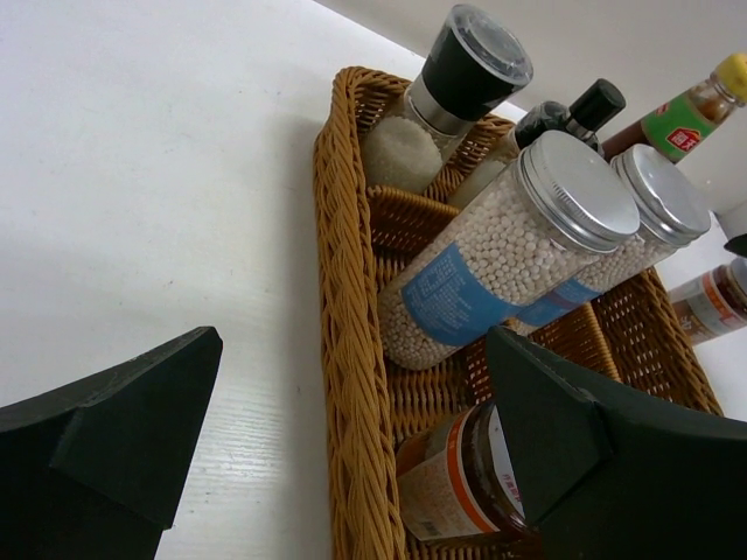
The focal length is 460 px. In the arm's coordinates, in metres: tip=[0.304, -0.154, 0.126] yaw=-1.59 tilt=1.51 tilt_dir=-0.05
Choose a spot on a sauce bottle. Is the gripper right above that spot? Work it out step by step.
Sauce bottle: pixel (675, 128)
Spot straight below the gripper: (250, 432)
Gap right in the picture: about 0.222 m
Gap up in the picture: about 0.198 m
Picture right, in the arm's axes = (cos(yaw), sin(yaw)) = (cos(-1.59), sin(-1.59)) = (-0.019, -1.000)
Picture up, in the arm's axes = (-sin(yaw), cos(yaw)) = (1.000, -0.019)
Move = gap right * picture right + gap up * picture up = 0.222 * (-0.019, -1.000) + 0.198 * (1.000, -0.019) = (0.194, -0.226) m
New position = tip + move = (0.304, -0.154) + (0.194, -0.226) = (0.498, -0.380) m
Distance to move = sqrt(0.194^2 + (-0.226)^2) = 0.298 m
Lined up (within 0.02 m)? 0.298 >= 0.02, so no
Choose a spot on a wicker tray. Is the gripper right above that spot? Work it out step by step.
Wicker tray: pixel (626, 337)
Spot straight below the gripper: (250, 432)
Gap right in the picture: about 0.299 m
Gap up in the picture: about 0.116 m
Picture right, in the arm's axes = (cos(yaw), sin(yaw)) = (cos(-1.59), sin(-1.59)) = (-0.019, -1.000)
Picture up, in the arm's axes = (-sin(yaw), cos(yaw)) = (1.000, -0.019)
Move = gap right * picture right + gap up * picture up = 0.299 * (-0.019, -1.000) + 0.116 * (1.000, -0.019) = (0.110, -0.301) m
New position = tip + move = (0.304, -0.154) + (0.110, -0.301) = (0.414, -0.455) m
Distance to move = sqrt(0.110^2 + (-0.301)^2) = 0.320 m
Lined up (within 0.02 m)? 0.320 >= 0.02, so no
